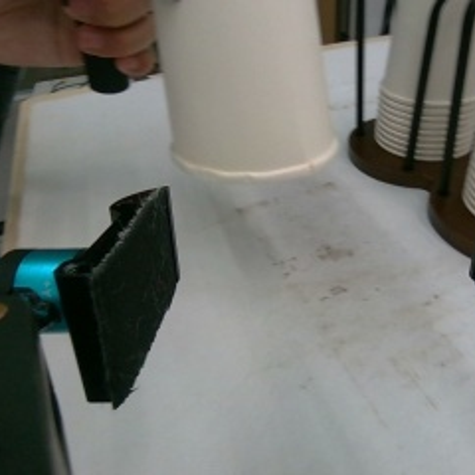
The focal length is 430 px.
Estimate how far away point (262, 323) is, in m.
0.21
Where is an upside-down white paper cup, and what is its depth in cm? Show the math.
Location: (242, 84)
Edge pixels: (167, 96), (323, 74)
Apparent size = √((323 − 167)² + (96 − 74)²) = 158 px
Real size ≈ 5.8 cm
Depth = focal length × real size / apparent size = 430 × 5.8 / 158 = 15.8 cm
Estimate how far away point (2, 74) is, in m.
0.26
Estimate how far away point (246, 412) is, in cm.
17.7
